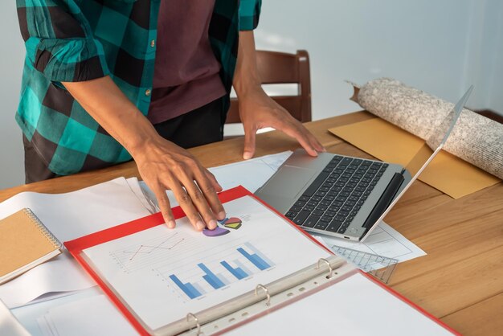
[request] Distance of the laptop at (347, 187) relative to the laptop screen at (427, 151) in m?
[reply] About 0.13 meters
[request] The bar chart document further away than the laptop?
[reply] Nope
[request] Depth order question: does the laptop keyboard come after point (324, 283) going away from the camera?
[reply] Yep
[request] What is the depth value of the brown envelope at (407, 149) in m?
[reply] About 1.64 meters
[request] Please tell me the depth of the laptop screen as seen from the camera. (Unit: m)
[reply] About 1.42 meters
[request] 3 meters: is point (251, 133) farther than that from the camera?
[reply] Nope
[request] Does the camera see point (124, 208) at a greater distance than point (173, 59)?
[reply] Nope
